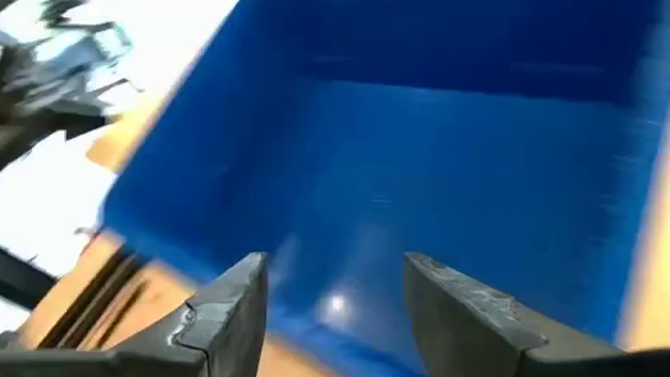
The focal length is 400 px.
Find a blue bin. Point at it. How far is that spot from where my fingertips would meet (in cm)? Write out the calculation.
Where the fingertips would meet: at (339, 269), depth ≈ 10.9 cm
Blue bin: at (423, 113), depth ≈ 58.5 cm
Ahead = object depth - fingertip depth = 58.5 - 10.9 = 47.6 cm
Right of the fingertips ≈ 16.8 cm
Down from the fingertips ≈ -14.6 cm
Distance = √(ahead² + right² + down²) = √(47.6² + 16.8² + (-14.6)²) = 52.5 cm
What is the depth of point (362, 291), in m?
0.505
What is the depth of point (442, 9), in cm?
48.4
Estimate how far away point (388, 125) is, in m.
0.604
